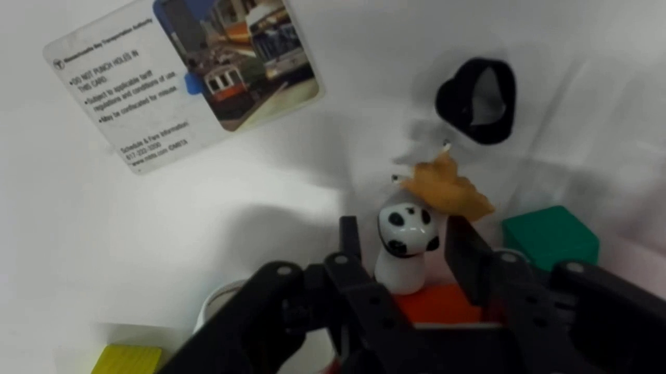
**Question:** is there a toy panda here
**Answer:** Yes.

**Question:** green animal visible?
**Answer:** No.

**Question:** Compute the depth of pixel (121,137) in camera coordinates. In centimeters, please.
**Answer:** 15 centimetres.

**Question:** What depth does the camera see the tan toy animal at? In centimeters, please.
**Answer:** 15 centimetres.

**Question:** Point to a green block.
**Answer:** (551,236)

